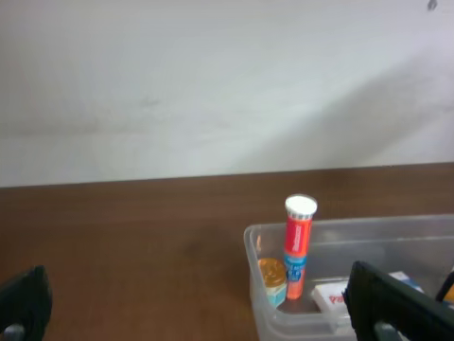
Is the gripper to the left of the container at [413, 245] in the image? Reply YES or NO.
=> YES
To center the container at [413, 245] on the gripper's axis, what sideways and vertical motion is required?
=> You'd move 27.4 centimeters right and 18.8 centimeters down.
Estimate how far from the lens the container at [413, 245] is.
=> 39.3 centimeters from the camera.
